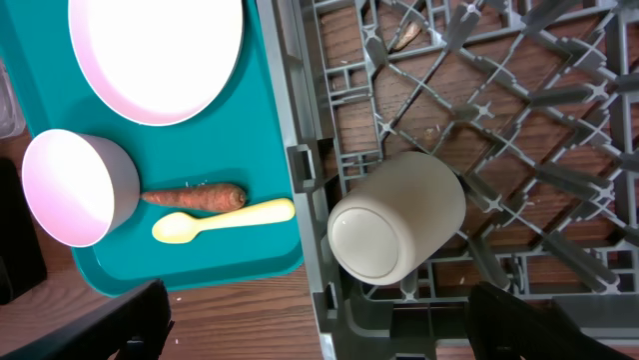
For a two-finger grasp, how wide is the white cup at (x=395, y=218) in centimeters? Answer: 5.8
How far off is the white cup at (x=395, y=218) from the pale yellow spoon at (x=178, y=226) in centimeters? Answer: 24.7
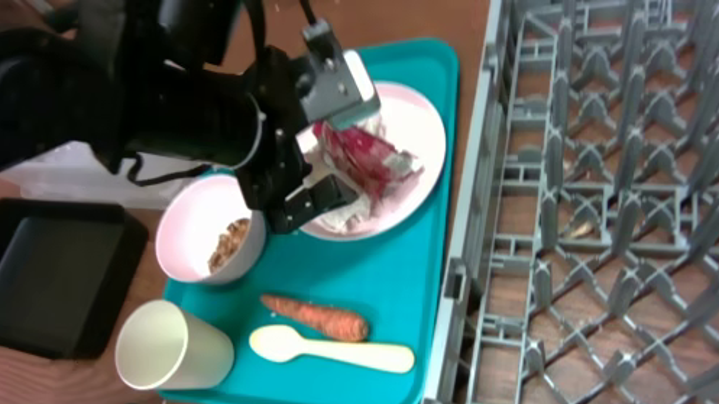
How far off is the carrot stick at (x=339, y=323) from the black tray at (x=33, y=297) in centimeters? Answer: 45.3
